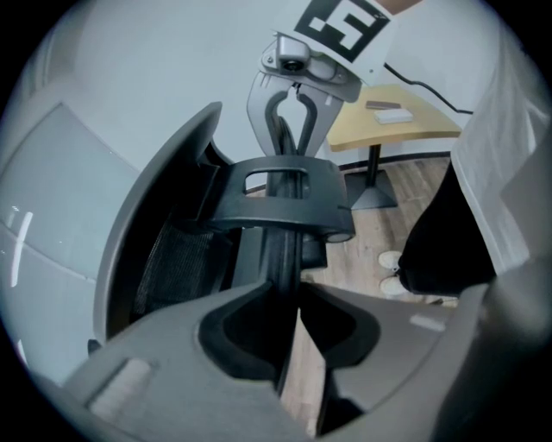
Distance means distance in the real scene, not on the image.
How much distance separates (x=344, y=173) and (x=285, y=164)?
1145mm

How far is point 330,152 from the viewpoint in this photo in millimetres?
954

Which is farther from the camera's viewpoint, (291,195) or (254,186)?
(254,186)

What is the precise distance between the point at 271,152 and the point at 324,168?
0.256 ft

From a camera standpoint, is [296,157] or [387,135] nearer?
[296,157]

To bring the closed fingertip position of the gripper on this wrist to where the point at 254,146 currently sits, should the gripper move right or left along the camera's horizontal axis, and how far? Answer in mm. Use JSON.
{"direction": "left", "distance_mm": 200}

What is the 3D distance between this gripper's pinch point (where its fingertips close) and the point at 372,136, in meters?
0.47

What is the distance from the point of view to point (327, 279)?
801 millimetres

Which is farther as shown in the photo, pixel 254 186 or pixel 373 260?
pixel 254 186

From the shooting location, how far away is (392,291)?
0.56 m

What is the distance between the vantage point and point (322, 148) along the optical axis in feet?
3.08

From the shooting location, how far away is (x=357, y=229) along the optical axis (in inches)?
33.16

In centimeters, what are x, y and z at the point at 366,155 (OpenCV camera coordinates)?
(75.2, -55.5, 91.9)

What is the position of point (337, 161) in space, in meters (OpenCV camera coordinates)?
(0.511, -0.520, 1.018)

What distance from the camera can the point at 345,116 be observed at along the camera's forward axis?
1.330 feet

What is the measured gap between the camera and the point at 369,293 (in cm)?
64.4

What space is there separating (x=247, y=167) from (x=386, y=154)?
1.34m

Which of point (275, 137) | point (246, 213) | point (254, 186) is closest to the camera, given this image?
point (246, 213)

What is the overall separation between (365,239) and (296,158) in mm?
904

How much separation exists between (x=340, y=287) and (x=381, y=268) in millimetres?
292

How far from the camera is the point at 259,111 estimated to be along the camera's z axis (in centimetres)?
12.3

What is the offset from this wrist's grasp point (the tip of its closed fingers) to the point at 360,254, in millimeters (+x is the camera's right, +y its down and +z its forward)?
(533, 171, 662)

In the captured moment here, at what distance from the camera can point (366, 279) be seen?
689 mm

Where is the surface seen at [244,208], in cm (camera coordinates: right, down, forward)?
(-2.8, -1.0, 10.4)

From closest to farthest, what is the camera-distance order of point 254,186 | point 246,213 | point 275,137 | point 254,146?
point 246,213, point 275,137, point 254,146, point 254,186

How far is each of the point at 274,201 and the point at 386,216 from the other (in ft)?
3.36

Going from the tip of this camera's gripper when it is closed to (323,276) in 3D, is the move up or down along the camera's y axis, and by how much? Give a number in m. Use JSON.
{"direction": "down", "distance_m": 0.329}
